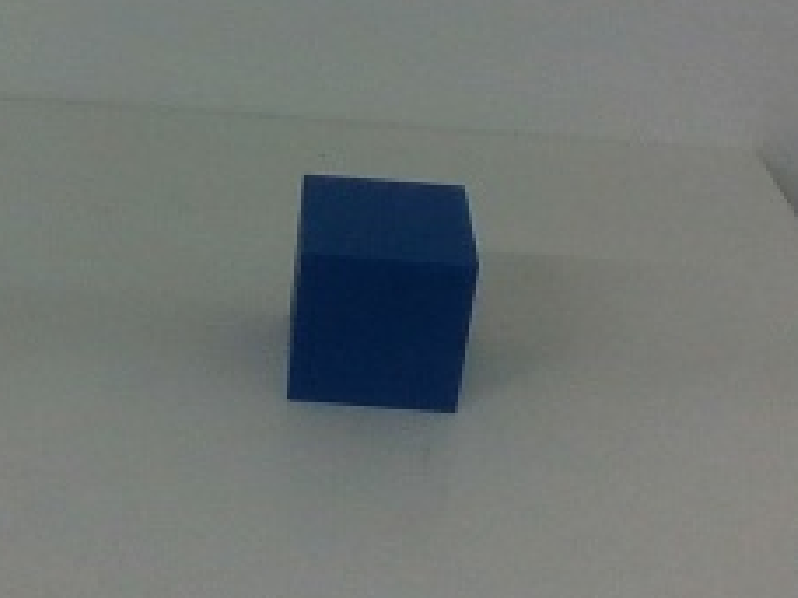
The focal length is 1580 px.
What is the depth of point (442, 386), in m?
0.463
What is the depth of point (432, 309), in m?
0.444
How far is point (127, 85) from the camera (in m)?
0.655
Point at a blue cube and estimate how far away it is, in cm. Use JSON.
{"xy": [383, 292], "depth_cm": 44.1}
